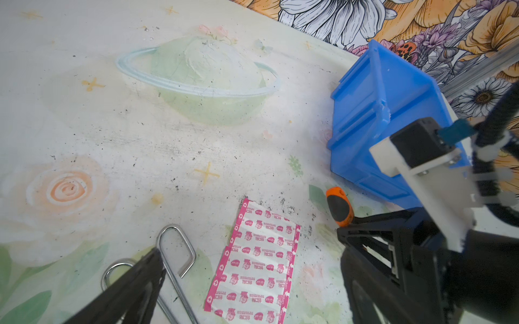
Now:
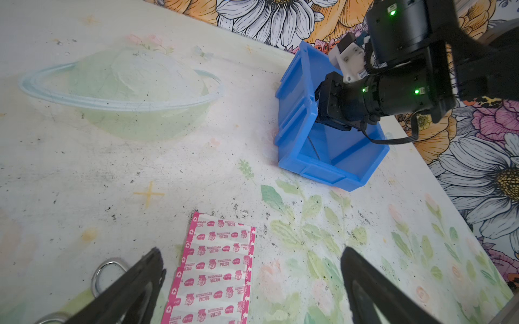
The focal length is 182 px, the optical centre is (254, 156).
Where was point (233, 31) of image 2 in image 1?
[292, 26]
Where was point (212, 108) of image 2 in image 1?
[268, 101]
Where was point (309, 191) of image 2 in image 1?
[359, 201]
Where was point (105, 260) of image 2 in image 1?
[167, 224]
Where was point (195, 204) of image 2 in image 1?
[245, 191]
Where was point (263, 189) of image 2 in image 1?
[311, 190]
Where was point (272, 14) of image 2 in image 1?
[337, 10]
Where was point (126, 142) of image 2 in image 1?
[191, 123]
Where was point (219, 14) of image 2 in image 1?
[281, 8]
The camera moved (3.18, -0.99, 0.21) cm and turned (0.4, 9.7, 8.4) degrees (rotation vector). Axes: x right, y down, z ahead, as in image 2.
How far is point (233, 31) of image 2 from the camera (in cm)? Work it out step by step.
Same point in image 1: (292, 26)
Lens distortion: small, but non-square pixels can throw off triangulation
Estimated depth ≈ 54.5 cm
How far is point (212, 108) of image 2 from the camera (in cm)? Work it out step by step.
Same point in image 1: (268, 101)
Lens distortion: small
With the camera's turn undone = (268, 101) rotated by (-0.4, -9.7, -8.4) degrees = (229, 103)
Shift in x = 229 − 212 = 17 px
Pixels from centre = 229 − 254 = -25 px
Depth = (focal length × move right − pixels from centre × move ahead) ÷ shift = (182 × 3.18 − (-25) × 0.21) ÷ 17 = (578.76 − (-5.25)) ÷ 17 = 584.01 ÷ 17 = 34.4 cm
